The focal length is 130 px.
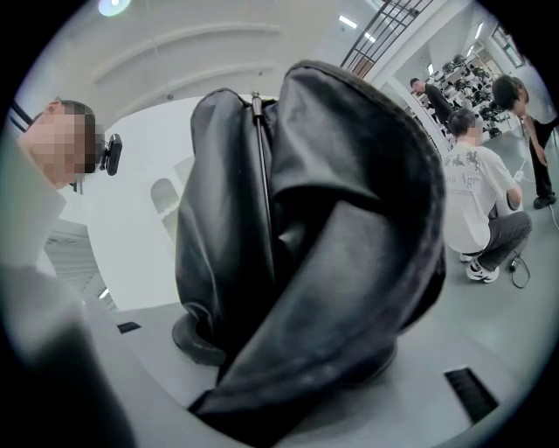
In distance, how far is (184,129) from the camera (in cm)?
95.1

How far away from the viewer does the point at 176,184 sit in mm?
738

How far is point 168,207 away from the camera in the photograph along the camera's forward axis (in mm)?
701

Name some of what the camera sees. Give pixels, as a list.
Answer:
- umbrella (314, 219)
